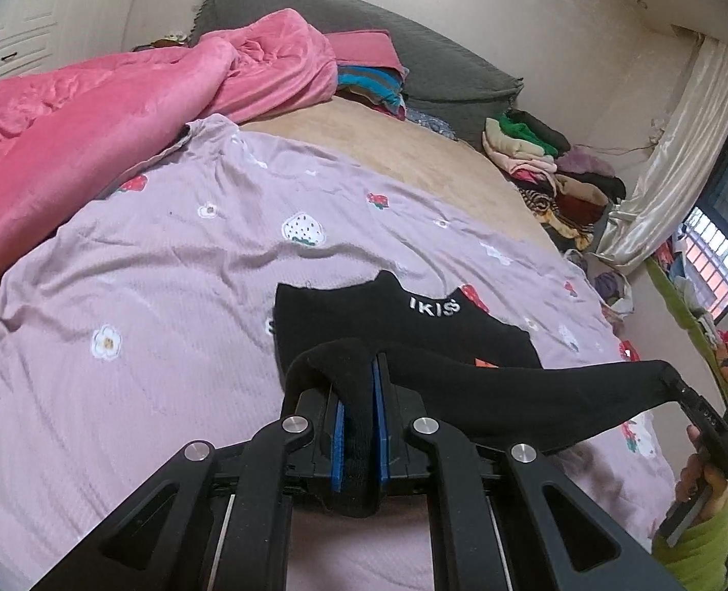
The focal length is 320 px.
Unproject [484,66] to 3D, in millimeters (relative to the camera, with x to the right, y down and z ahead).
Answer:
(816, -1529, 1587)

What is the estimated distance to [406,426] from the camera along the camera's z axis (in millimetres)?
78

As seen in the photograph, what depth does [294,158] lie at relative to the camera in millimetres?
587

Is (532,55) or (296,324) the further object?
(532,55)

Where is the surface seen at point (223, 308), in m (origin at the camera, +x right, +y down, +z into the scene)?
(-0.139, 0.013, 0.290)

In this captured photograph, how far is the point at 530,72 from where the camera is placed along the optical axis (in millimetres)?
1619

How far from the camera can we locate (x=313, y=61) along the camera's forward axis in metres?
0.950

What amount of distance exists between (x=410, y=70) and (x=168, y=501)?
2.096m

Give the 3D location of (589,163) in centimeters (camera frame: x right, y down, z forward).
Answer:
(147.3, -84.2, 152.9)

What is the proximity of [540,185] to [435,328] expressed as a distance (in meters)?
1.613

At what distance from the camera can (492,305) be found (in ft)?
1.690

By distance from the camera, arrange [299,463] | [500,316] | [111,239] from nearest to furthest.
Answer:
[299,463]
[111,239]
[500,316]

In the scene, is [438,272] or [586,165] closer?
[438,272]

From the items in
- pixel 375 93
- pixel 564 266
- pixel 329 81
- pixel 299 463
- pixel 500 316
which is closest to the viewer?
pixel 299 463

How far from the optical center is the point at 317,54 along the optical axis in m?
1.081

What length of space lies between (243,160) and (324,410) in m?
0.507

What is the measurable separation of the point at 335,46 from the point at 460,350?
5.471 ft

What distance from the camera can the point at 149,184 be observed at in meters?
0.382

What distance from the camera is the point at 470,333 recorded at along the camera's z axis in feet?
1.359

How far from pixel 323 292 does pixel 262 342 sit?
0.299 ft

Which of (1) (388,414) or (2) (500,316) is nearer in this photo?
(1) (388,414)

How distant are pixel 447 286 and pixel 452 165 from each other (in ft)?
2.968

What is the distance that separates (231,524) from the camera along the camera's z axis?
0.141ft
